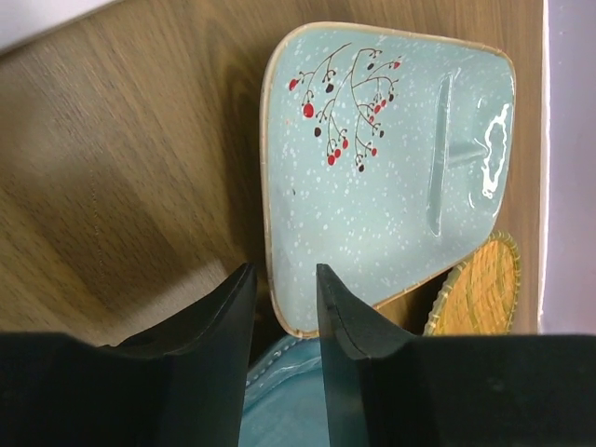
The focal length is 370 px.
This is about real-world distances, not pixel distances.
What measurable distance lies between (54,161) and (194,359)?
0.285 ft

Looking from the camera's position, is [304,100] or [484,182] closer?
[304,100]

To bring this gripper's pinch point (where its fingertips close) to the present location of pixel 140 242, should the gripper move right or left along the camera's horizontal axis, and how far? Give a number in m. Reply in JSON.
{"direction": "left", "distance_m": 0.054}

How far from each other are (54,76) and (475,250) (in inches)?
10.73

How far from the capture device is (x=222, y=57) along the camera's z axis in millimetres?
142

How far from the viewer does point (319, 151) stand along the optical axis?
17.3 cm

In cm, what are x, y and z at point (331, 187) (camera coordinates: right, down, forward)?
(1.6, -2.0, 18.4)

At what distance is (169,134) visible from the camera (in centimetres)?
13.5

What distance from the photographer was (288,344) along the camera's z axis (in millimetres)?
168

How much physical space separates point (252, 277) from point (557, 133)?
1.376 ft

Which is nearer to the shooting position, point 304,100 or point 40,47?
point 40,47

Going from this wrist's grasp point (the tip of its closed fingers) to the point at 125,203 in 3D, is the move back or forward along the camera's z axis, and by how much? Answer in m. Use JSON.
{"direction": "back", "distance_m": 0.019}

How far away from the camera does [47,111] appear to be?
110 mm

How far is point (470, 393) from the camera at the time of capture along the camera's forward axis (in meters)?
0.031

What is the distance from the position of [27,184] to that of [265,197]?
0.080m

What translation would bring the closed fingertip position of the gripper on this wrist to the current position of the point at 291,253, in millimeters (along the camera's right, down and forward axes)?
(2, -7, 23)

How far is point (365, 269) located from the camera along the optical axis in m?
0.208

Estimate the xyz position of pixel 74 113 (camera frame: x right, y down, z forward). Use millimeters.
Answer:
(-72, -36, 114)

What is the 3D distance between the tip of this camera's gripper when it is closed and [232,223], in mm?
33

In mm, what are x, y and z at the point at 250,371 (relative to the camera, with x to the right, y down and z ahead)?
(-21, 61, 154)

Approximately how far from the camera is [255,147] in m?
0.160

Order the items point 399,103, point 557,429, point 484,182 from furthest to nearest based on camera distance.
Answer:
point 484,182
point 399,103
point 557,429

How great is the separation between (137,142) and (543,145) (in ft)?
1.423

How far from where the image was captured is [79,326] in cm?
12.8

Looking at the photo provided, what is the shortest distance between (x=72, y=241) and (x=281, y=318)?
86 mm

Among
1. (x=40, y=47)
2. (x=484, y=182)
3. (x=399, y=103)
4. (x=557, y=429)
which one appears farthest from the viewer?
(x=484, y=182)
